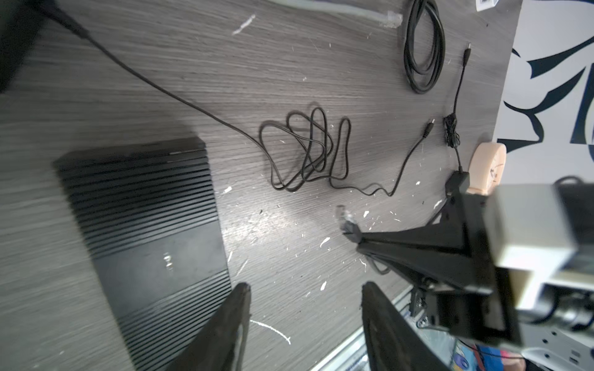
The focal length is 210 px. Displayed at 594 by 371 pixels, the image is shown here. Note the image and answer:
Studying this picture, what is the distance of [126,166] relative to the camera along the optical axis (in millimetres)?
108

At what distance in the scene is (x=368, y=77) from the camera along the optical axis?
0.780ft

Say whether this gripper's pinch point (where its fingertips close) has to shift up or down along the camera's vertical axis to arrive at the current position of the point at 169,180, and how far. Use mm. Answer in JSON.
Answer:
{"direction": "up", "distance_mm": 49}

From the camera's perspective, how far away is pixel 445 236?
6.31 inches

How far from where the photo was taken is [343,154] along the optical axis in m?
0.240

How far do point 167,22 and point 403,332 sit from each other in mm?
187

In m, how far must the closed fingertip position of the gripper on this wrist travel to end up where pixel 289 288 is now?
0.154

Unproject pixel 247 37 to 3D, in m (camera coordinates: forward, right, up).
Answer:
(0.155, -0.043, 0.097)

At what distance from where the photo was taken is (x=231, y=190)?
6.77 inches

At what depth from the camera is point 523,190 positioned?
0.099 meters

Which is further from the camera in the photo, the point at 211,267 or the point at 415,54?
the point at 415,54

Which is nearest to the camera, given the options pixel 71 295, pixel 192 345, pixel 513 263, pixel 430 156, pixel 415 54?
pixel 192 345

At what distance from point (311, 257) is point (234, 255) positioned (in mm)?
94

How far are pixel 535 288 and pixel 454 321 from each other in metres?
0.063

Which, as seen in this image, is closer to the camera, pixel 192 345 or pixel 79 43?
pixel 192 345

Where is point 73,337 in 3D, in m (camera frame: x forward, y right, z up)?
(0.132, -0.146, -0.095)

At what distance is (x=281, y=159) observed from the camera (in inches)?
7.62

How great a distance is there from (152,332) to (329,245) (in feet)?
0.590

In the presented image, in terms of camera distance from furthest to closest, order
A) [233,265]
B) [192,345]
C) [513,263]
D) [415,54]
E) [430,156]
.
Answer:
[430,156]
[415,54]
[233,265]
[513,263]
[192,345]

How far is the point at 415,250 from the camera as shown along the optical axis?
16.2cm

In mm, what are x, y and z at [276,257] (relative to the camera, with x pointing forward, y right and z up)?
(213, -29, -77)

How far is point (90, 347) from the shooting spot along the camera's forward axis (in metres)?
0.138

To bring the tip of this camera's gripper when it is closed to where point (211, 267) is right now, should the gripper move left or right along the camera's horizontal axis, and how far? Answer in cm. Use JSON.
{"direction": "left", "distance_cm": 6.6}

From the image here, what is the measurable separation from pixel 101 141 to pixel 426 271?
228 mm

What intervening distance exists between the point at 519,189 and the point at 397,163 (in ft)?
0.698

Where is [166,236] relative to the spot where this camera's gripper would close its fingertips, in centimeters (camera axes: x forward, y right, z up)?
(3.3, -8.4, 1.7)
